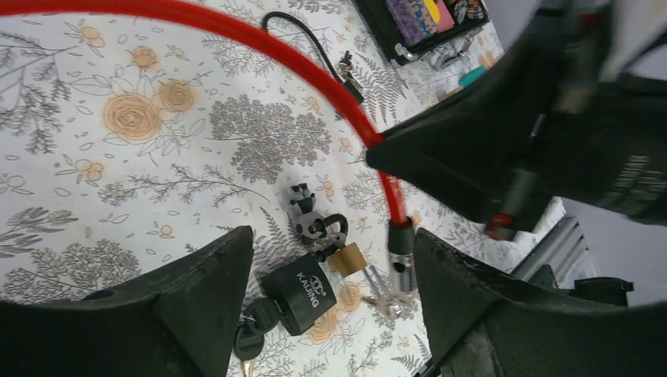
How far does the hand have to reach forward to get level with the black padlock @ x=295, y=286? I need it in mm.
41 mm
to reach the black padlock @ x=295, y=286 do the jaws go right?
nope
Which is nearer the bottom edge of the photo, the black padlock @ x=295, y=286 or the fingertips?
the black padlock @ x=295, y=286
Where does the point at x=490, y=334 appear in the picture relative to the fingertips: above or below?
below
